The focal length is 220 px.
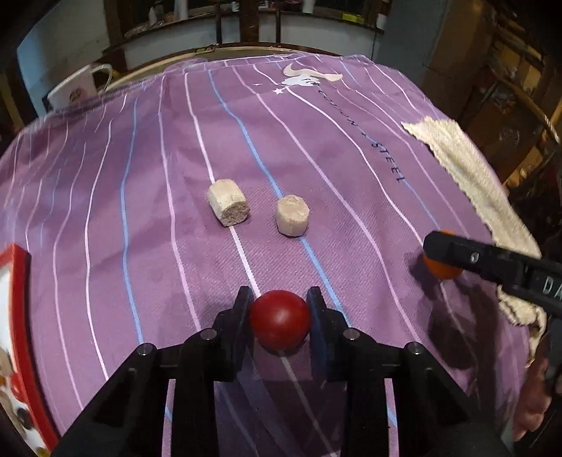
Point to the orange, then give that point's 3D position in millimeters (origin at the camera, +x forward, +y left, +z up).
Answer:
(438, 269), at (112, -104, -21)

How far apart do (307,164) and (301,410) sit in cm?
18.5

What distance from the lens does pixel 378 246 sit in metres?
0.15

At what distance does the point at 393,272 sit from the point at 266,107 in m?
0.22

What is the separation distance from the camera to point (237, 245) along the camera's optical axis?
0.14m

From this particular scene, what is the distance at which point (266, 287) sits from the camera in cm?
13.0

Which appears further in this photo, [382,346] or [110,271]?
[110,271]

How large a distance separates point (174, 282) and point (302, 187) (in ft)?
0.39

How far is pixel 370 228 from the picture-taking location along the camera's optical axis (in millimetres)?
152

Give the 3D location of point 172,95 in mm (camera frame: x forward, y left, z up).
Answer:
(233, 154, 202)

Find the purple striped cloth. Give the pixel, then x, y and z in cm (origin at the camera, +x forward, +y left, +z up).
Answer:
[147,218], at (14.4, 10.2, 1.4)

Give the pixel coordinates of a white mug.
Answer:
[75, 91]

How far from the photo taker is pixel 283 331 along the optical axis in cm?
9.6

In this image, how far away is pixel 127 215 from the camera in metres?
0.14

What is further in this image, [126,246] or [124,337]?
[126,246]

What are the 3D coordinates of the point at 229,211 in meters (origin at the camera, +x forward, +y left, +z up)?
(0.137, 0.032, 0.016)

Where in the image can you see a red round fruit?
(280,322)

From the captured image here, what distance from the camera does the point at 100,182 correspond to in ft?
0.52

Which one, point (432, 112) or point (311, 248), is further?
point (432, 112)

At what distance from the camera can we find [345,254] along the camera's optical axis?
143mm

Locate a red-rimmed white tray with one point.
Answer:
[15, 299]

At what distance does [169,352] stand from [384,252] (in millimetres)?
146
